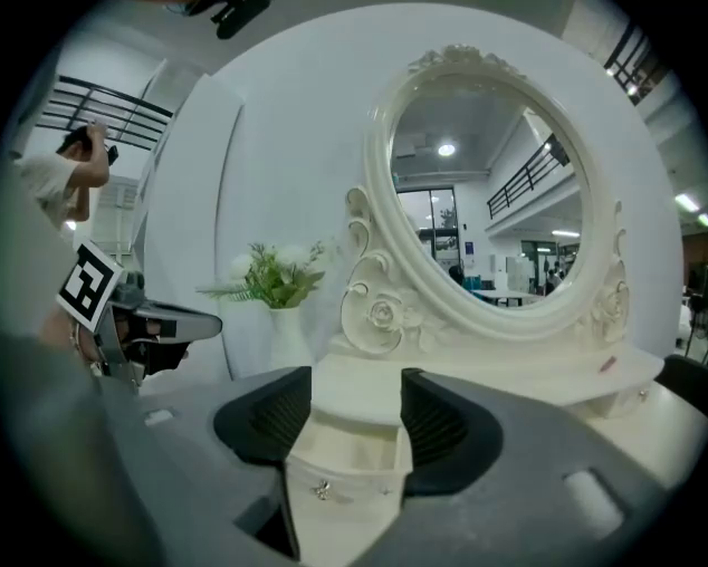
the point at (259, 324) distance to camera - 46 centimetres
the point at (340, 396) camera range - 20 centimetres
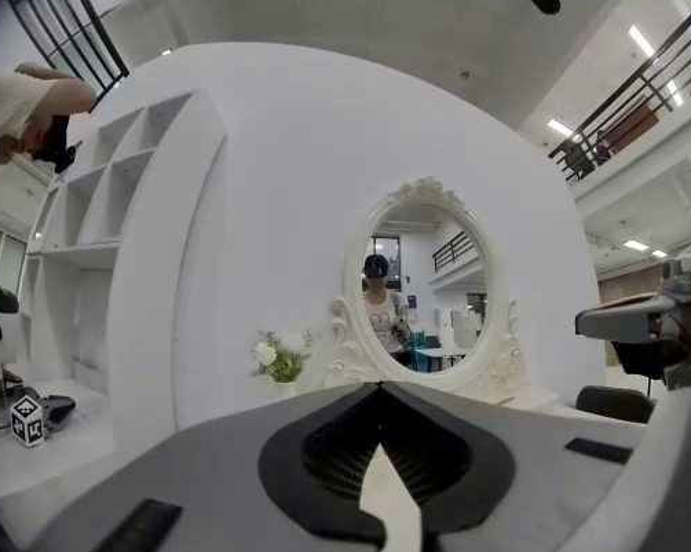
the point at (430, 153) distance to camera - 77 centimetres
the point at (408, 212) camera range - 70 centimetres
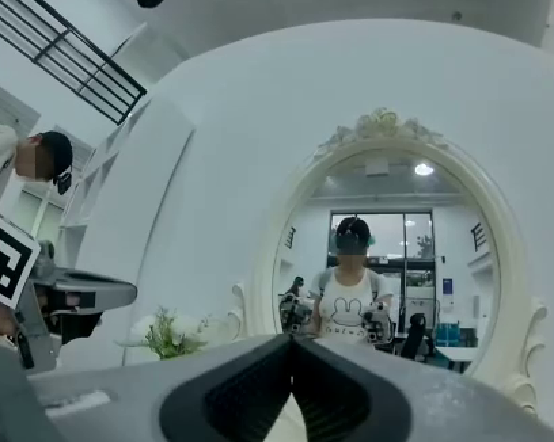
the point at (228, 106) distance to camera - 93 centimetres
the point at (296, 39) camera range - 99 centimetres
